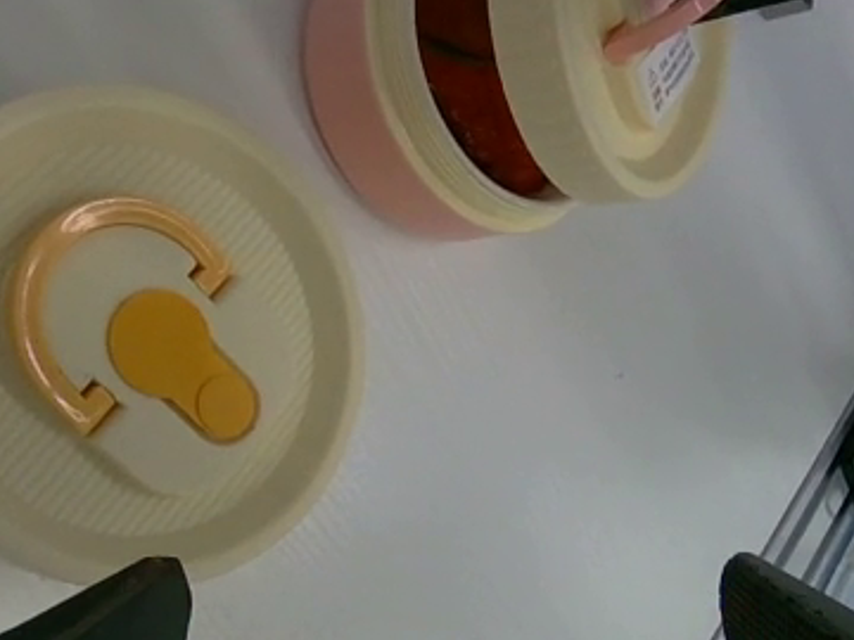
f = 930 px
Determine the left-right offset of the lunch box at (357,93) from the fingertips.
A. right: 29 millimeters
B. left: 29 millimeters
B
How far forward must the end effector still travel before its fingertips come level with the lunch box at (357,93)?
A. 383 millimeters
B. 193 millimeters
B
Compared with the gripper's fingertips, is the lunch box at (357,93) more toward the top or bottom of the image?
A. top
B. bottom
A
